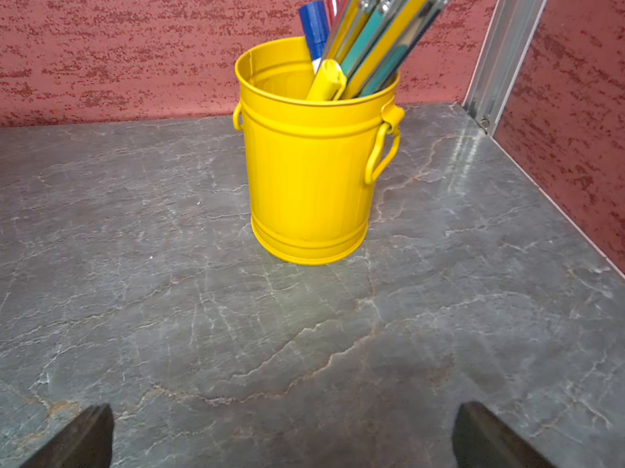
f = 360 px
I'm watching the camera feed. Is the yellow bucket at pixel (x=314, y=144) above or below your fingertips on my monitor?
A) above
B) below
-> A)
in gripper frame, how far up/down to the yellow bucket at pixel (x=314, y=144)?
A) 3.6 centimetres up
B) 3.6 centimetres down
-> A)
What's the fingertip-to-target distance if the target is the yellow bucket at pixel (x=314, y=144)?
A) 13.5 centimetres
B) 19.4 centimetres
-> A)
